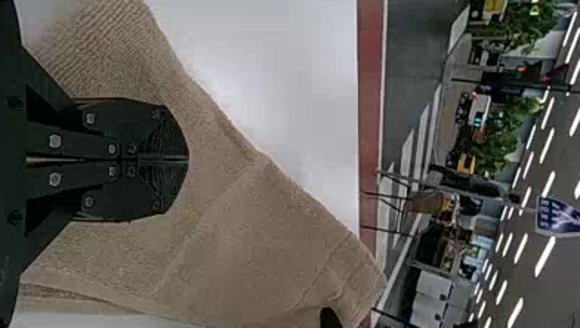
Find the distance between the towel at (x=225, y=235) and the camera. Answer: 32.4cm
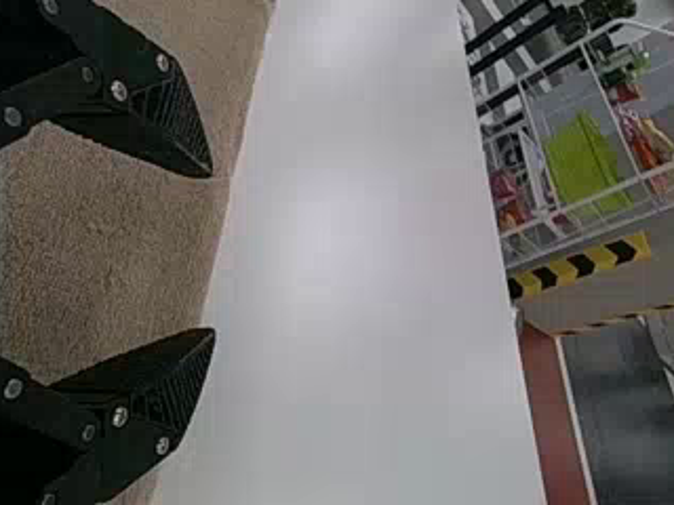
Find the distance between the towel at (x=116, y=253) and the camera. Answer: 22.4cm
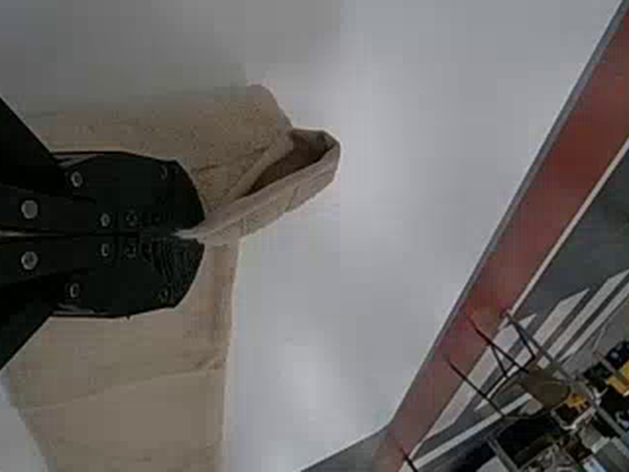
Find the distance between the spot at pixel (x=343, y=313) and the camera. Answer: 52.7cm
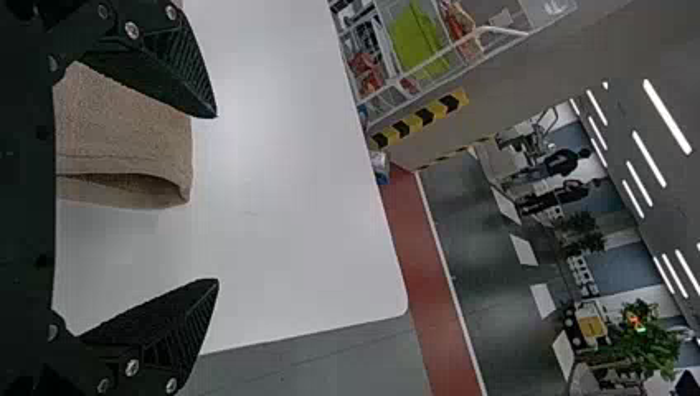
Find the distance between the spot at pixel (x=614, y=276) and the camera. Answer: 1045.0cm
